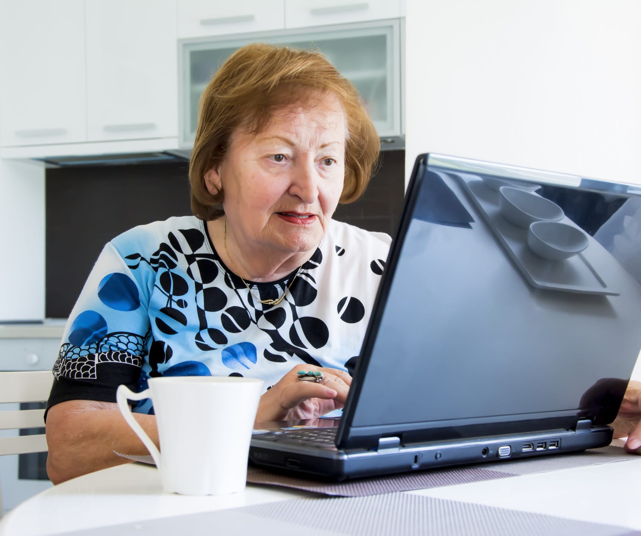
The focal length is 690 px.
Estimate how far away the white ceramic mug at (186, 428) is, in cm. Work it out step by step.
Opposite edges: (115, 396), (260, 396)
True span ≈ 11.6 cm
Apparent span = 260 − 115 = 145 px
Distance from the camera = focal length × true span ÷ apparent span = 690 × 11.6 ÷ 145 = 55.2 cm
